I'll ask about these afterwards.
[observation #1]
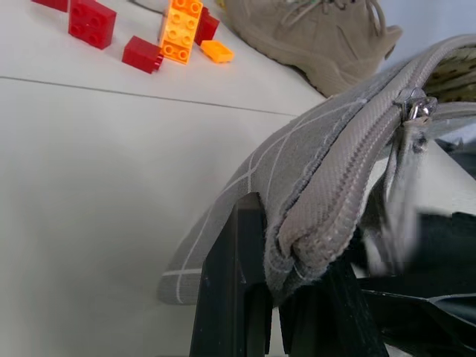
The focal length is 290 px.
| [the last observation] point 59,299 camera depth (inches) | 4.6 |
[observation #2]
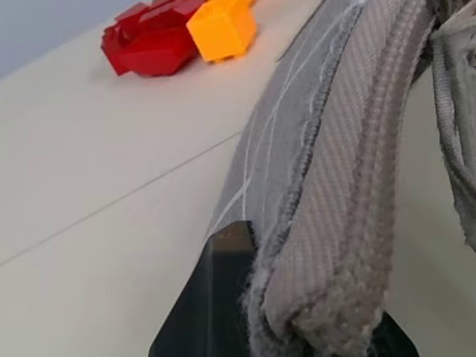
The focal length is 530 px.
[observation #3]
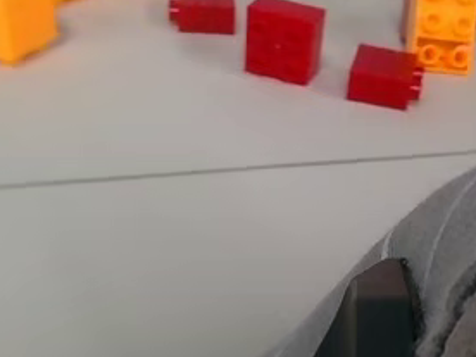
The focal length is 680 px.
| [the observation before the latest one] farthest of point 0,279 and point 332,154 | point 0,279 |
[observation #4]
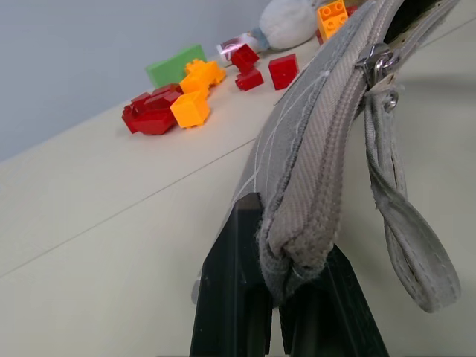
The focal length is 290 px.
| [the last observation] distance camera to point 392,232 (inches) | 3.0 |
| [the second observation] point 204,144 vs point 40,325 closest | point 40,325 |
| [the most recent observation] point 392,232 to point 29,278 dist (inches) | 10.4 |
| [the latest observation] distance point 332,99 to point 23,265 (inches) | 11.3 |
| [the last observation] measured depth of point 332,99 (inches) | 2.7 |
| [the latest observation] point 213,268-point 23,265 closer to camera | point 213,268 |
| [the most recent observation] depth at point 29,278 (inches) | 9.1 |
